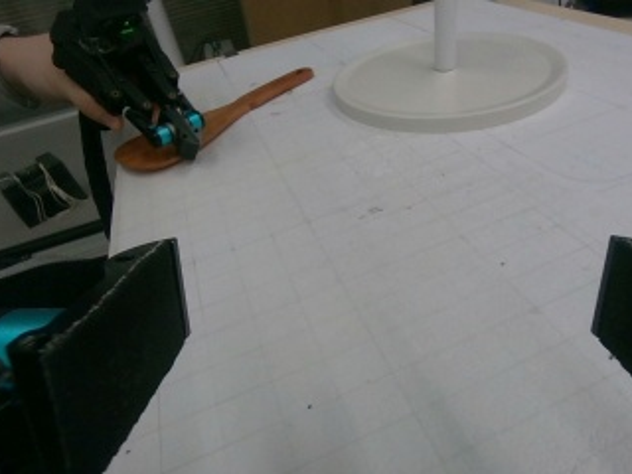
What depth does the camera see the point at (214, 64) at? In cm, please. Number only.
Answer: 58
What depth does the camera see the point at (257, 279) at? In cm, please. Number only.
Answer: 23
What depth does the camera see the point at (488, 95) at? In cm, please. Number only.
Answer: 33
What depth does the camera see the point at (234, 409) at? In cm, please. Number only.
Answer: 18
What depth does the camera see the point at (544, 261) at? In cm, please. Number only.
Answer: 20
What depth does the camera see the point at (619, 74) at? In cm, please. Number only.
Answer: 34
